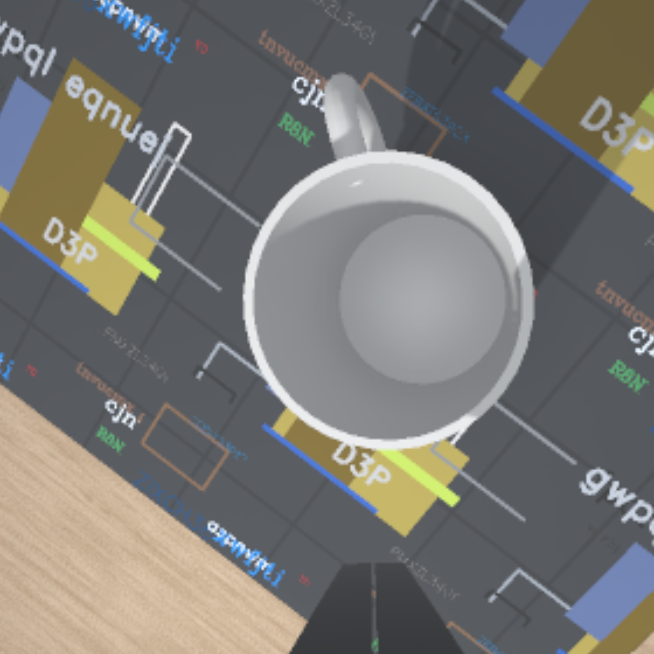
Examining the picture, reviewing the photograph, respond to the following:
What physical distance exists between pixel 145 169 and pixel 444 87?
14.7 centimetres

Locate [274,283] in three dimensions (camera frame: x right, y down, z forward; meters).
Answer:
(-0.015, -0.013, 0.182)

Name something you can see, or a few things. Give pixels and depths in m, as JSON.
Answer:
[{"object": "mug", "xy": [386, 290], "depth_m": 0.259}]

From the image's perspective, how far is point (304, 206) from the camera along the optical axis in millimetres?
170

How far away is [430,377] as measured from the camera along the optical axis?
0.836ft

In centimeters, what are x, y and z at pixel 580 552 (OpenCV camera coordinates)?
(12.3, 10.9, 24.3)

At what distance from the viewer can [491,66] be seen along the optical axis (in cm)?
24.5

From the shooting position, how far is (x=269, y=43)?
0.889 ft

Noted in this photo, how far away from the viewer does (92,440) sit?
312mm

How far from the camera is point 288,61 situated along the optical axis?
0.269 metres

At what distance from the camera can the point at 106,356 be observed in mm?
306

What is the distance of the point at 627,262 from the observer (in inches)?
9.16
